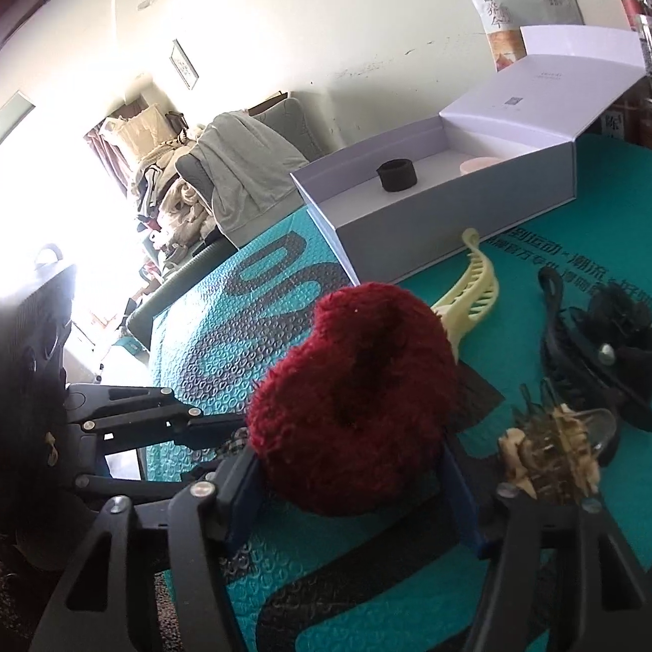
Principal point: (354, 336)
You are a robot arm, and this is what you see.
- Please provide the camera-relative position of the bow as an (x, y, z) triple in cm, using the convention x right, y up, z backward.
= [12.2, 0.0, -11.1]
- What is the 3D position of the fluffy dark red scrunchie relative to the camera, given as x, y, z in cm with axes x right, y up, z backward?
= [0.1, -1.9, -10.4]
